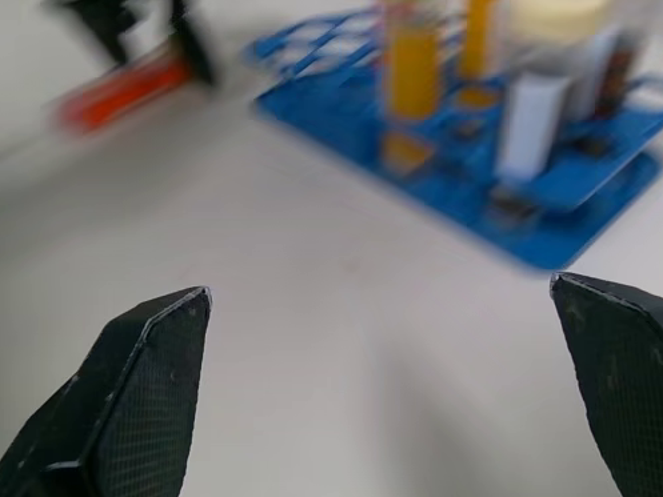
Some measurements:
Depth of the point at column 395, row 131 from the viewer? 28.7 centimetres
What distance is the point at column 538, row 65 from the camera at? 21.0 centimetres
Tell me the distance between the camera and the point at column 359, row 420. 20.2 centimetres
